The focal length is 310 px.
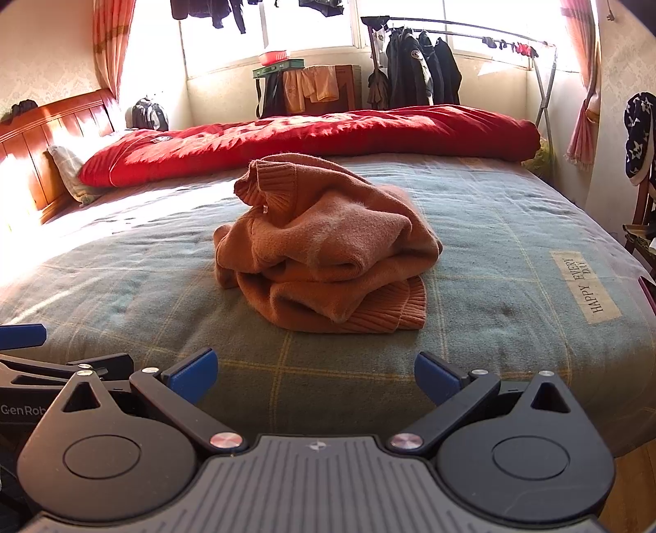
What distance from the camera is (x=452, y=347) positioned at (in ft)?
0.92

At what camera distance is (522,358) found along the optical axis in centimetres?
25.3

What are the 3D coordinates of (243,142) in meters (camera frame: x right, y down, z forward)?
(-0.239, -0.446, 0.884)

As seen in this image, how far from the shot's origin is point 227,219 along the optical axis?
567mm

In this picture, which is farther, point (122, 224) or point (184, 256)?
point (122, 224)

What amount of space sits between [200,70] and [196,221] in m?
2.57

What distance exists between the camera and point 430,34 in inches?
65.90

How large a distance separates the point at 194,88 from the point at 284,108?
1221mm

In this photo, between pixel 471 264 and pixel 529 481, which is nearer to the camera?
pixel 529 481

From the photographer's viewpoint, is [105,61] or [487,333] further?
[105,61]

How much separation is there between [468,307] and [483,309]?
1.9cm

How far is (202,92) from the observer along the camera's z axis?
7.526 ft

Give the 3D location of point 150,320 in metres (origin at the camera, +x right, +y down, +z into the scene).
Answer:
(-0.213, 0.049, 0.345)

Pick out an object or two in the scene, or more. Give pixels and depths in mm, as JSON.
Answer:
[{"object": "sweater", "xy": [328, 254], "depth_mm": 263}]

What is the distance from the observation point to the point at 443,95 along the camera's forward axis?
5.668 feet

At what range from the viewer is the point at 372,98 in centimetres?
185.5

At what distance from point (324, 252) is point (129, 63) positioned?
211.5cm

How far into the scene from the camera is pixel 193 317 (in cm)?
34.8
